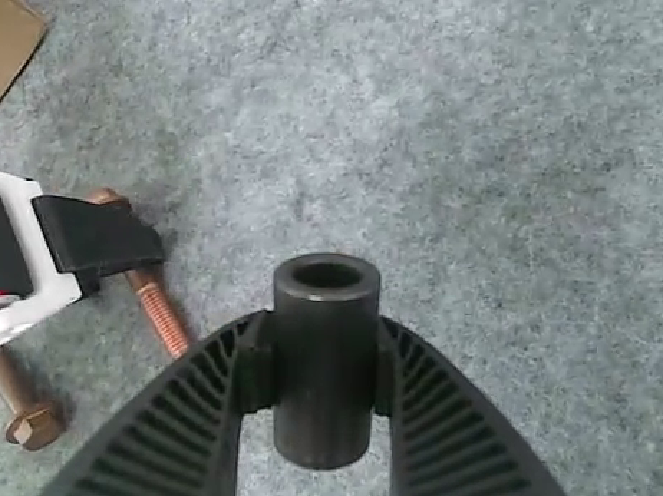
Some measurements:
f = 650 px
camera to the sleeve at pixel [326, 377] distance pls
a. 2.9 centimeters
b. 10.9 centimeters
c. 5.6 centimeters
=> b
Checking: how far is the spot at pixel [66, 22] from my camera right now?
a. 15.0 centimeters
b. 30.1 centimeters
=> b
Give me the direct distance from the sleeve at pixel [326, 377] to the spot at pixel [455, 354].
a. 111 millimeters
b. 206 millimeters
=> a
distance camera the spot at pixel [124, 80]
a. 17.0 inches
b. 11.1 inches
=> b
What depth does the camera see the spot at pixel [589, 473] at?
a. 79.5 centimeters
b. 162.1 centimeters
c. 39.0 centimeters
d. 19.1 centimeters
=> d
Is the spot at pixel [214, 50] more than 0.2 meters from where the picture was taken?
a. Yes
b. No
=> a
